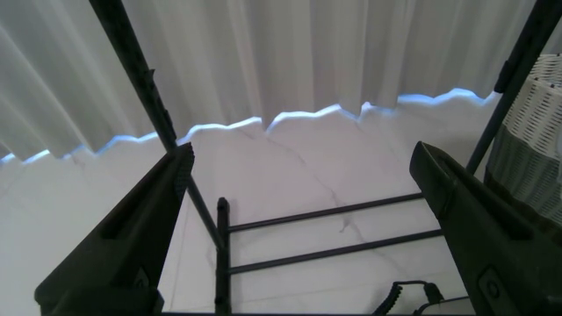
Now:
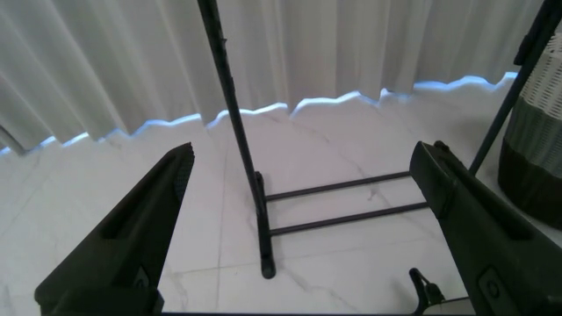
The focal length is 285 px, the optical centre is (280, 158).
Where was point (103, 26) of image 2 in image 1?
[56, 39]
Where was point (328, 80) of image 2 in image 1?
[306, 91]
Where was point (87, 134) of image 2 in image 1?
[48, 152]
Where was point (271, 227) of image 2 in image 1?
[232, 264]
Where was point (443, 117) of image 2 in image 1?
[427, 134]
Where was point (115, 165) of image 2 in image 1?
[75, 187]
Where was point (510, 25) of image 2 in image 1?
[499, 36]
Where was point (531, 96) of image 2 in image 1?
[515, 126]
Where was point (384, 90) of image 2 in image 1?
[366, 104]
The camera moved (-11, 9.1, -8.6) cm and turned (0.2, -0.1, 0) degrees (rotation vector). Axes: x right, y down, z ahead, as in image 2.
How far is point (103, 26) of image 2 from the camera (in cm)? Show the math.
In image 1: (56, 39)
Lens distortion: small
With the camera's turn undone = (56, 39) rotated by (-0.2, 0.1, 0) degrees = (57, 40)
Disparity in x = 57 − 103 = -46 px
Pixels from centre = 57 − 280 = -223 px
Depth = (focal length × move right − pixels from centre × move ahead) / disparity = (285 × (-11) − (-223) × (-8.6)) / (-46) = (-3135 − 1917.8) / (-46) = -5052.8 / (-46) = 109.8 cm
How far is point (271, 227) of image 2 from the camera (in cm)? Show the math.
In image 1: (232, 264)
Lens distortion: small
With the camera's turn undone = (232, 264) rotated by (-0.2, 0.1, 0) degrees = (232, 265)
Disparity in x = 232 − 271 = -39 px
Pixels from centre = 232 − 280 = -48 px
Depth = (focal length × move right − pixels from centre × move ahead) / disparity = (285 × (-11) − (-48) × (-8.6)) / (-39) = (-3135 − 412.8) / (-39) = -3547.8 / (-39) = 91.0 cm
